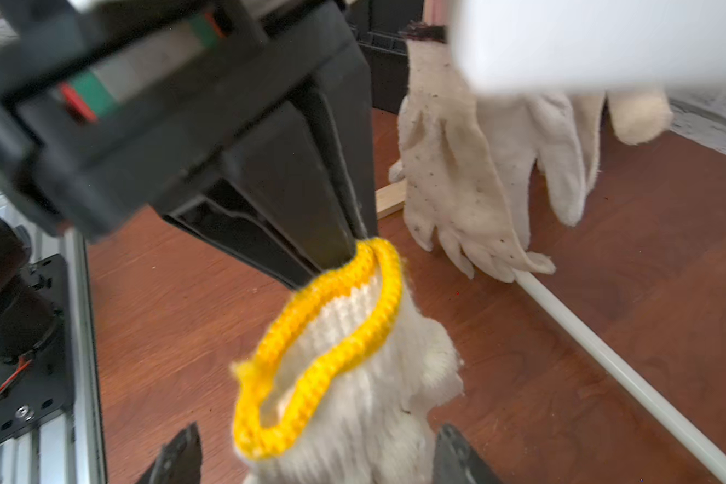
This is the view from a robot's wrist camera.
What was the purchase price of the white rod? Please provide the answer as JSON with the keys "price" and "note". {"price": null, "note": "The purchase price cannot be determined from the photo."}
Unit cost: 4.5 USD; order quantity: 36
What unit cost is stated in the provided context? 4.5 USD
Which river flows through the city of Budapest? The Danube
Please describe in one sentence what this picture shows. A black gripper is positioned at a white knitted glove with a yellow edge, while other pale gloves hang near a white rod above a reddish-brown wood-look surface.
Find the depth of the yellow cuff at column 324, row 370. 8.8 cm
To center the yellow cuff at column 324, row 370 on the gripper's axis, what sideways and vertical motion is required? Right 0.1 cm, up 2.2 cm
